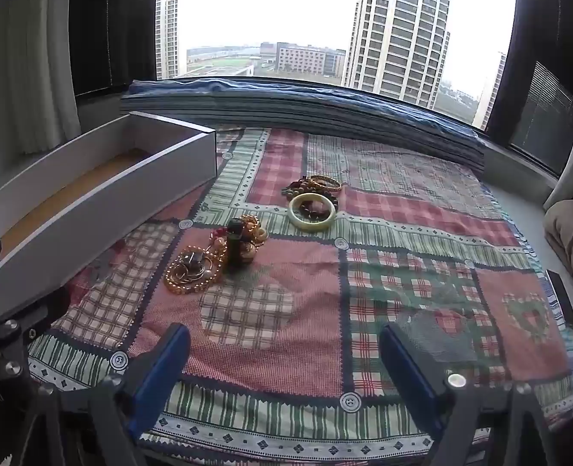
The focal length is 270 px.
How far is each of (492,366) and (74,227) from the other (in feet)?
1.978

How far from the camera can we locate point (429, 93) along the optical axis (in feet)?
2.420

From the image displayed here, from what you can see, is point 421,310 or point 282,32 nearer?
point 421,310

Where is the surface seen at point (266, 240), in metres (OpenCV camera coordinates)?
(-0.029, 0.011, 0.391)

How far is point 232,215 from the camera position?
42.5 centimetres

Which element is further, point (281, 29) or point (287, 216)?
point (281, 29)

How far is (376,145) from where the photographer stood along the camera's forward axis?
2.256 ft

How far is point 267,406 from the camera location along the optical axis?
0.698ft

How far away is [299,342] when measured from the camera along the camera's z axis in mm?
274

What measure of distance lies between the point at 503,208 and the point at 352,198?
54.0cm

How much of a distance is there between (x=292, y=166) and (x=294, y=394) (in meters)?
0.458

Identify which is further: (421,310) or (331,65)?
(331,65)

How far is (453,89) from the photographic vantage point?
70.6 centimetres

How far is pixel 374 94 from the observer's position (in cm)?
75.5

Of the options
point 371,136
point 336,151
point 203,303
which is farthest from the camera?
point 371,136

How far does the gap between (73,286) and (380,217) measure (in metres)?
0.517

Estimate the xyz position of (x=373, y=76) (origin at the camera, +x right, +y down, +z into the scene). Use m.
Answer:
(0.290, -0.532, 0.743)

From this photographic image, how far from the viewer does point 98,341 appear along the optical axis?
0.231m

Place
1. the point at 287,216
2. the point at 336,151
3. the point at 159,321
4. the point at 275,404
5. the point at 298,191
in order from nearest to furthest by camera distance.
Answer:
the point at 275,404, the point at 159,321, the point at 287,216, the point at 298,191, the point at 336,151

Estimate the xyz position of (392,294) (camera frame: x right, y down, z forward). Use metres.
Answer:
(0.143, 0.081, 0.330)

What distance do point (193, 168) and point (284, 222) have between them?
0.194 metres

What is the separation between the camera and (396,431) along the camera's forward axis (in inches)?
7.52

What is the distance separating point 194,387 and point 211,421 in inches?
1.54
